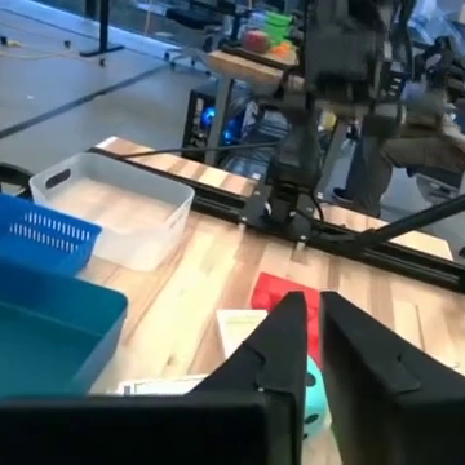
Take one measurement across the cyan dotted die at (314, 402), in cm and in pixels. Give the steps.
Physical size ~ 6.4 cm
Endpoints: (314, 434), (316, 367)
Size in pixels = sqrt((316 - 314)**2 + (434 - 367)**2) = 67 px
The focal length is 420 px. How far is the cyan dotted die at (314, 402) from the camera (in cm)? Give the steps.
Depth = focal length * physical size / size in pixels = 420 * 6.4 / 67 = 40.1 cm
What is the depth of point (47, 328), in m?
0.469
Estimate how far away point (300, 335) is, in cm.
7.8
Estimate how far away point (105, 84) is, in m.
3.714
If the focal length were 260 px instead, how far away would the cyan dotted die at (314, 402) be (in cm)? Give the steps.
Depth = focal length * physical size / size in pixels = 260 * 6.4 / 67 = 24.8 cm
